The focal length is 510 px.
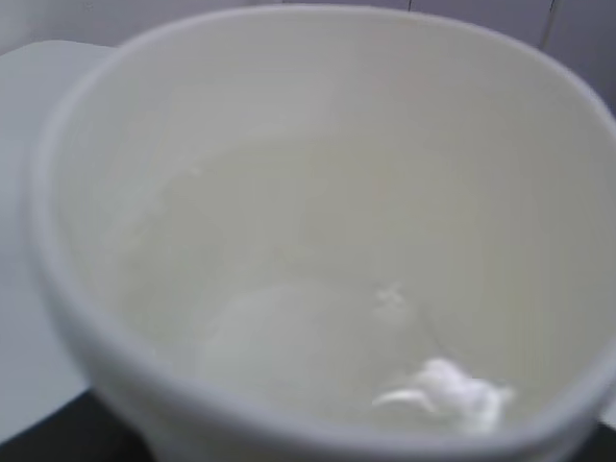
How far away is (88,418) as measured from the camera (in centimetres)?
7.7

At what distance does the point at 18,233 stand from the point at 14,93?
0.233 metres

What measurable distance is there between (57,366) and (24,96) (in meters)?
0.335

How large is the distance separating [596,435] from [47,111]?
1.597 feet

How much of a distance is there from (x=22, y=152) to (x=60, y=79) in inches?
6.16

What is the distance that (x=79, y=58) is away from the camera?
56.9cm

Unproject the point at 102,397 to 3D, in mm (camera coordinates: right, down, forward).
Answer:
(-32, 26, 81)

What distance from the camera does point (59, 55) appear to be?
1.867 ft

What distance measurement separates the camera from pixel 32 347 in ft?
0.807

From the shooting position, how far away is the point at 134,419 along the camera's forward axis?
76 mm

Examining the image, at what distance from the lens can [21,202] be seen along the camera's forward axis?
0.339m

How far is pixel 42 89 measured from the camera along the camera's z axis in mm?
491

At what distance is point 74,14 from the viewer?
636 mm

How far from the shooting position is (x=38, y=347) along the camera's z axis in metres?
0.246

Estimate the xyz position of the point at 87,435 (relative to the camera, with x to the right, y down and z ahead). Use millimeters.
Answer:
(-30, 28, 72)

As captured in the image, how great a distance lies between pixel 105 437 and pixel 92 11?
2.327 ft

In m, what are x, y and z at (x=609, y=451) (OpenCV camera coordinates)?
(0.038, 0.028, 0.066)
